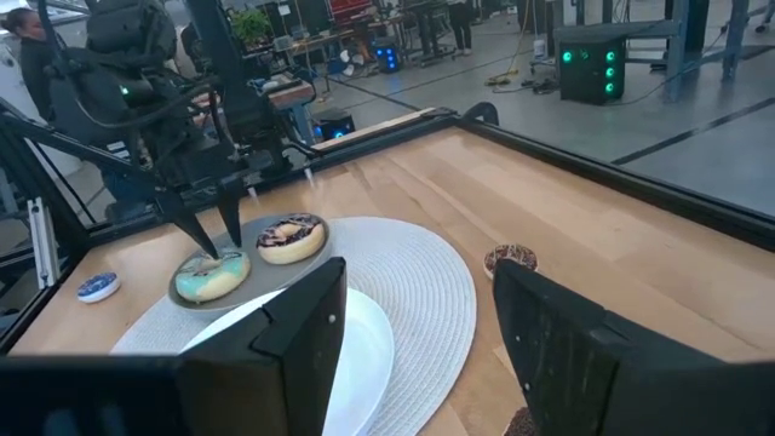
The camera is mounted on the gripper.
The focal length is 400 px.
Operator: Does the end effector have to travel left to line up with the white plate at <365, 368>? True or false?
Robot: True
Operator: Is the mini brown donut at <292, 240> left or right of the robot hand? Reply in plain English.
Robot: Should be left.
Operator: How far away along the pointing direction is the mini brown donut at <292, 240> from the gripper fingertips, in millimetres? No need to be exact. Reply in plain English.
Robot: About 317 mm along the axis.
Operator: gripper cam: up or down to line up with the white plate? Reply in plain English.
Robot: It's down.
Operator: What forward distance along the gripper's pointing direction separates the fingertips from the white plate, in millimetres? No need to be exact. Reply in plain English.
Robot: That'd be 141 mm.
